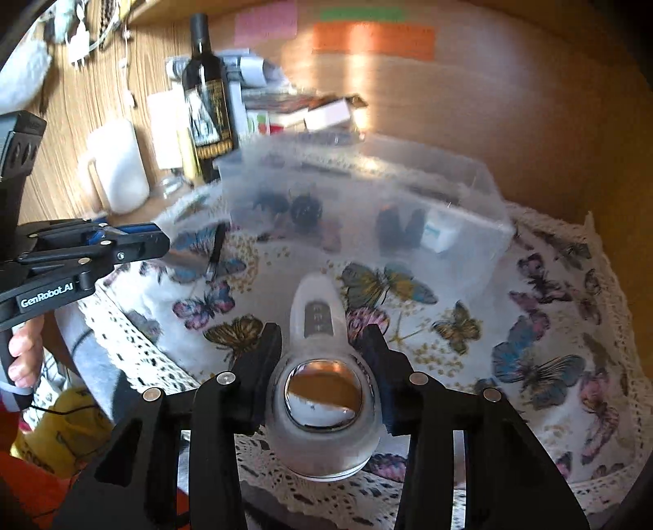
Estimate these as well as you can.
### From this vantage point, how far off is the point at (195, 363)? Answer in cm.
14.6 cm

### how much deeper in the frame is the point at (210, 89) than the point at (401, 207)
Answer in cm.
9.2 cm

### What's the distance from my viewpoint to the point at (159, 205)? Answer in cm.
33.0 cm

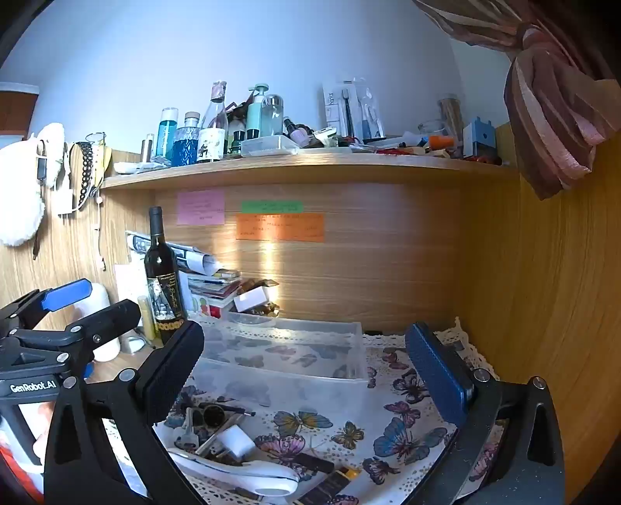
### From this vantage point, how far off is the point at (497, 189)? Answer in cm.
29.4 cm

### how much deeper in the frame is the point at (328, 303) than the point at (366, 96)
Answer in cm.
13.6 cm

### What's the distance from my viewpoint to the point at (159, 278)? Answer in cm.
39.0 cm

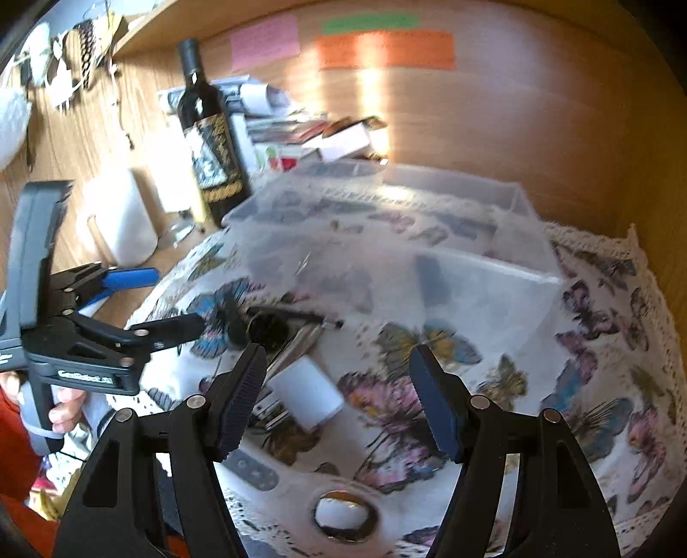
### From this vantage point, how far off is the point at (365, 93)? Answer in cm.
32.6 cm

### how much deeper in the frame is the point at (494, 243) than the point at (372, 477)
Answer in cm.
14.7 cm

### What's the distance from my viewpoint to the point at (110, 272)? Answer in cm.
16.9 cm

